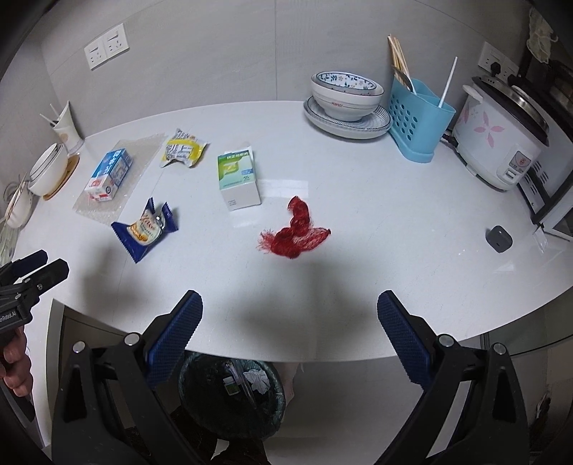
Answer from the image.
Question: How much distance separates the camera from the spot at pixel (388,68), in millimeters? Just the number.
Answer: 376

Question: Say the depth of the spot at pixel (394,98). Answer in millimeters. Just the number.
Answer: 370

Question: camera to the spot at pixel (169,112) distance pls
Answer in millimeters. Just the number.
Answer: 484

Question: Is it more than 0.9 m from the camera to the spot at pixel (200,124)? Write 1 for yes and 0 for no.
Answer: 0

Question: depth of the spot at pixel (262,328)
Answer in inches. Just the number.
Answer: 8.9

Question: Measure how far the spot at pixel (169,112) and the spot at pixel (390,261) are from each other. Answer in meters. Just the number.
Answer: 0.643

